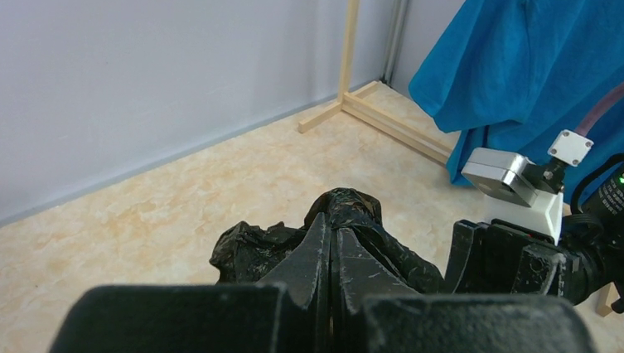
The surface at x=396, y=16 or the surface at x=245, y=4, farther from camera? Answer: surface at x=396, y=16
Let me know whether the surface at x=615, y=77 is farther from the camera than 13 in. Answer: yes
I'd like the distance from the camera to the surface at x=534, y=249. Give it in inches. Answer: 9.0
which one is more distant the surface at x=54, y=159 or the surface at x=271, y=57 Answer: surface at x=271, y=57
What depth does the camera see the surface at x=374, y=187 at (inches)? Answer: 25.7
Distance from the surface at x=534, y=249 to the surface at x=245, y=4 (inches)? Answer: 23.6
